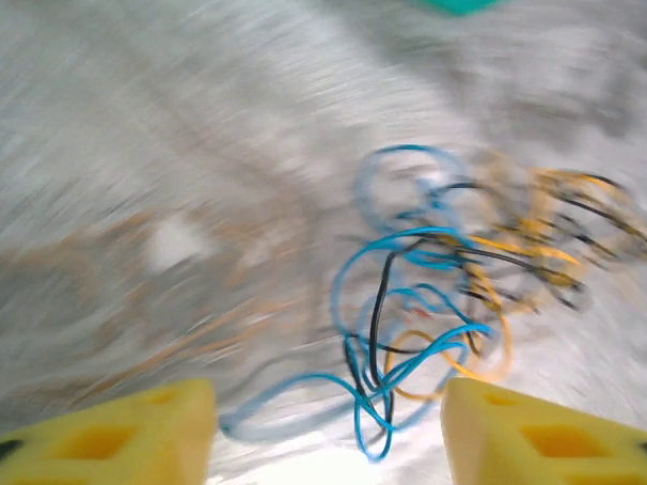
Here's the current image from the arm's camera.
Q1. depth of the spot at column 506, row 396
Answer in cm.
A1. approx. 8.0cm

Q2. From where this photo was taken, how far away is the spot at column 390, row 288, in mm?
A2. approx. 183mm

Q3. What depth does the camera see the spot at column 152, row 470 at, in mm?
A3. approx. 63mm

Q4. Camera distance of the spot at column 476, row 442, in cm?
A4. approx. 7.5cm

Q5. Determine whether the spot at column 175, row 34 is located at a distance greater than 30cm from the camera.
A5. no

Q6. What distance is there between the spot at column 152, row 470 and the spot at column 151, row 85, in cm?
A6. approx. 12.7cm

